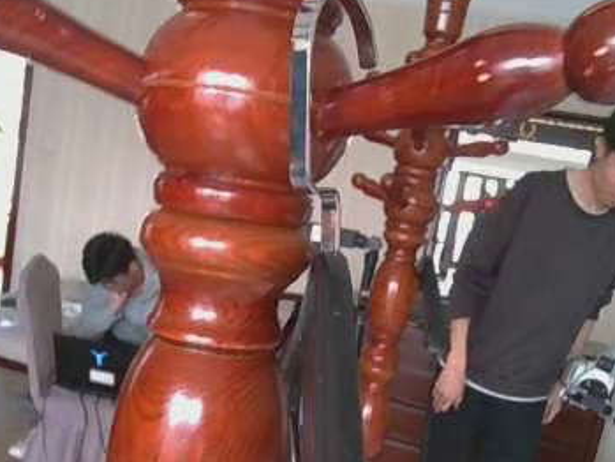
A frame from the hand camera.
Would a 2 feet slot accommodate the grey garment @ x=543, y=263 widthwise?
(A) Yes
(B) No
(A)
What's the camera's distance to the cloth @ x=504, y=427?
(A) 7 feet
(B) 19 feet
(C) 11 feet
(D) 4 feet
(A)
